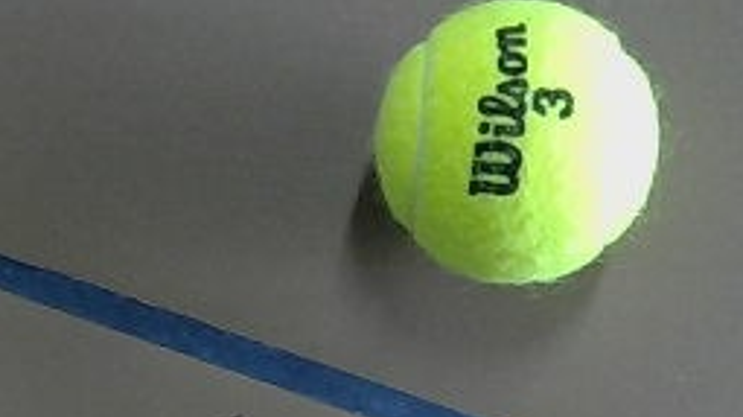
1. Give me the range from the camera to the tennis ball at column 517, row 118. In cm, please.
I'd estimate 29.9 cm.
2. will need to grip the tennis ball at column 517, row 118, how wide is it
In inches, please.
2.5 in
